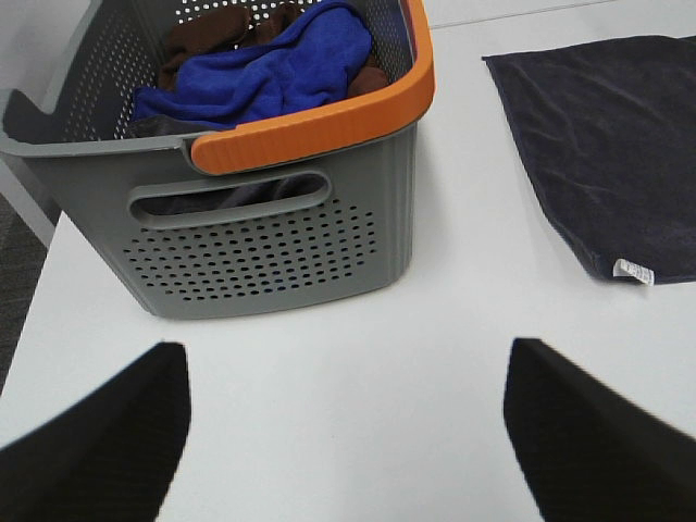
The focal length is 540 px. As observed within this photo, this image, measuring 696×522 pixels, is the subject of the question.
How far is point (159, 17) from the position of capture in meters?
0.578

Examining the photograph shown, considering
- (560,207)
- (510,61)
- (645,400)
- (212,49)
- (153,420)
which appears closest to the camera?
(153,420)

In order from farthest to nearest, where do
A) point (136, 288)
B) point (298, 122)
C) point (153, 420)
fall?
point (136, 288)
point (298, 122)
point (153, 420)

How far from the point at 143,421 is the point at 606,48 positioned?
68.2 centimetres

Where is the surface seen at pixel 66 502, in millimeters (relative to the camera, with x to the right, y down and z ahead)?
(-36, 34, 70)

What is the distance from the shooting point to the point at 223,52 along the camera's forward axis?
0.535 metres

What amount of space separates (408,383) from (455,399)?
3.4 cm

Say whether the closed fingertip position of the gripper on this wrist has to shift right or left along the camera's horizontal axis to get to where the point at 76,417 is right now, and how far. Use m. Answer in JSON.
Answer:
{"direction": "left", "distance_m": 0.042}

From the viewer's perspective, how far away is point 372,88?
19.12 inches

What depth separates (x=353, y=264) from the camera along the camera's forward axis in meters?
0.397

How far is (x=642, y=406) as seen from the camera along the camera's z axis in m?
0.358

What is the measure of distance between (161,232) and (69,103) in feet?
0.468

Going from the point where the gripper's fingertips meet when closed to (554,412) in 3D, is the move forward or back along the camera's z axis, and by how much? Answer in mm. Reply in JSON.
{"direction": "back", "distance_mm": 23}

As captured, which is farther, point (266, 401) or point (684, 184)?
point (684, 184)

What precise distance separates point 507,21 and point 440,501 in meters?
0.590

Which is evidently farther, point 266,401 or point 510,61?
point 510,61

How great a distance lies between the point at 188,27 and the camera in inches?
22.86

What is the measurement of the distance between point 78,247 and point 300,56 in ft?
0.918

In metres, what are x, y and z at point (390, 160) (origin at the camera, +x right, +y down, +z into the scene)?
(0.028, -0.047, 0.329)

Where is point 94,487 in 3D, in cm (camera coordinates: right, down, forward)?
(-3.6, 3.6, 7.7)

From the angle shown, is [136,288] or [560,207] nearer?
[136,288]

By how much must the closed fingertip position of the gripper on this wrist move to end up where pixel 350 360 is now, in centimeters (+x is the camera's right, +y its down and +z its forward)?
(0.3, 6.0, 28.0)

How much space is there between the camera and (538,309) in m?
0.413

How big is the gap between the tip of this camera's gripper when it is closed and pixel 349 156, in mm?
208

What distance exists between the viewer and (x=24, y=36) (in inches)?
23.69

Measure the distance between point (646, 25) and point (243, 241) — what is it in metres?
0.586

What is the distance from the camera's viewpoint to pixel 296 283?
1.313 ft
